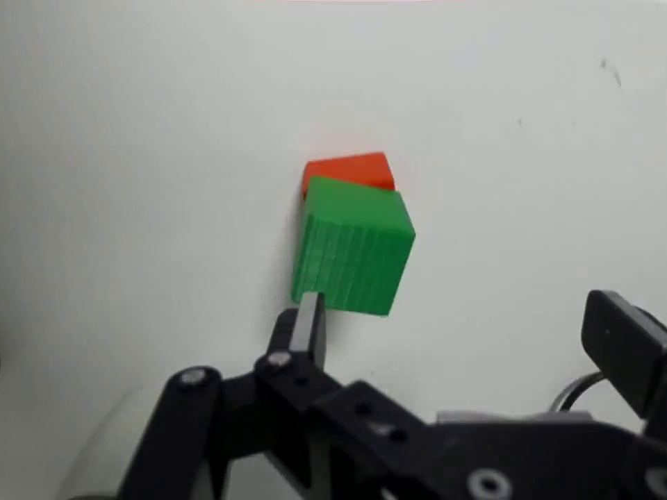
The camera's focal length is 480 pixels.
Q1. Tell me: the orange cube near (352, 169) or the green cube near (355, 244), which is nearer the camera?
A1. the green cube

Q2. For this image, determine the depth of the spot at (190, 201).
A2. 30.8 cm

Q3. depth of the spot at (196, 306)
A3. 34.8 cm

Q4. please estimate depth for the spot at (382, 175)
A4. 25.8 cm

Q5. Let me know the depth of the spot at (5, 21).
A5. 25.8 cm

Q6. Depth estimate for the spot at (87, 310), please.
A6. 34.7 cm

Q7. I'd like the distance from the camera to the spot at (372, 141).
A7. 29.1 cm

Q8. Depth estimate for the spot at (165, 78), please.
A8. 27.2 cm

